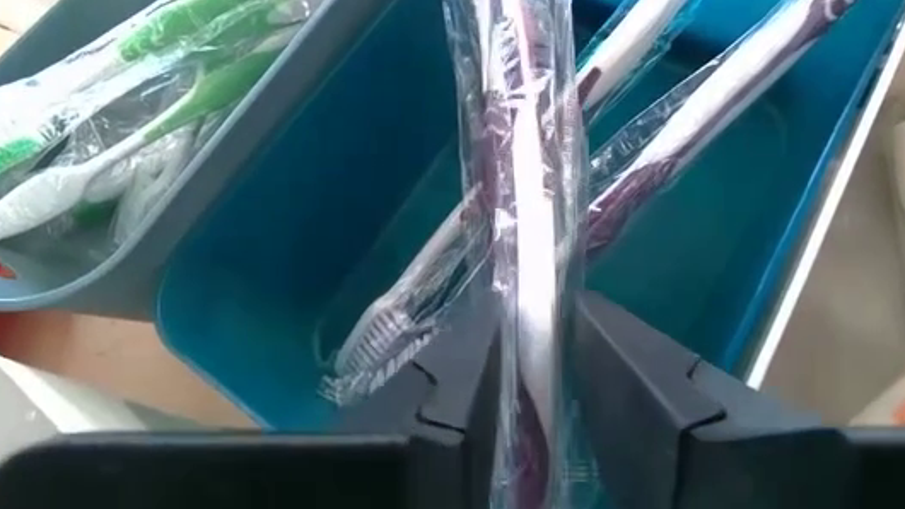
Question: How far am I from the wrapped toothbrush near column 521, row 164, measured at the fingertips in cm? Round it. Leave out the unit.
Answer: 3

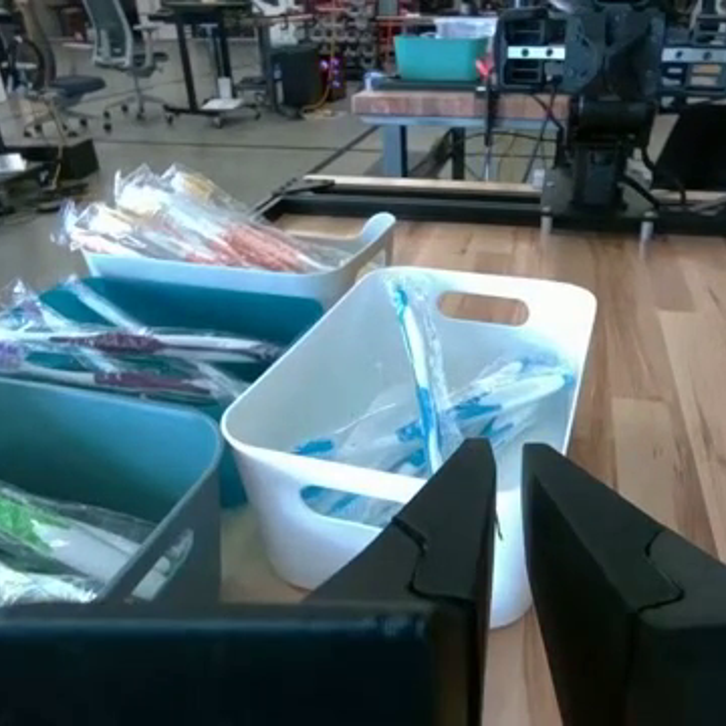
Question: How far am I from the dark blue bin near column 202, row 313, measured at the fingertips in cm? Round it. Leave out the unit.
Answer: 36

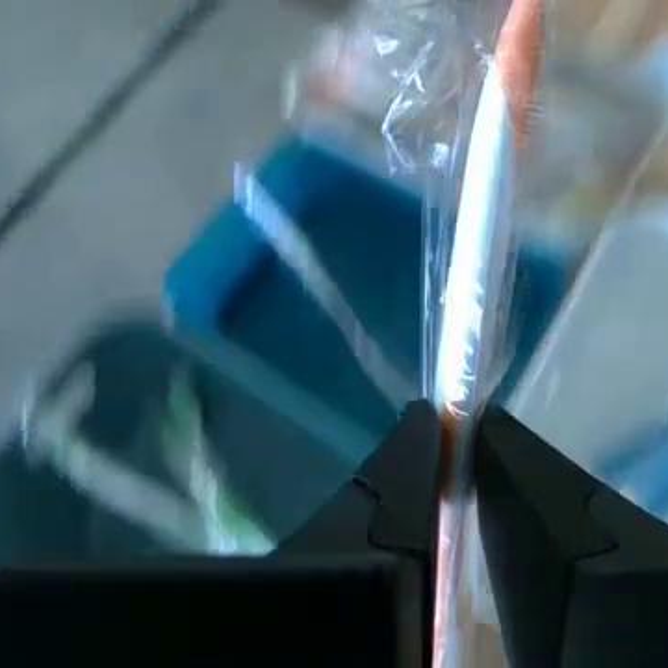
Question: How far am I from the dark green bin near column 101, row 513, measured at the fingertips in cm? Round it. Leave out the unit.
Answer: 29

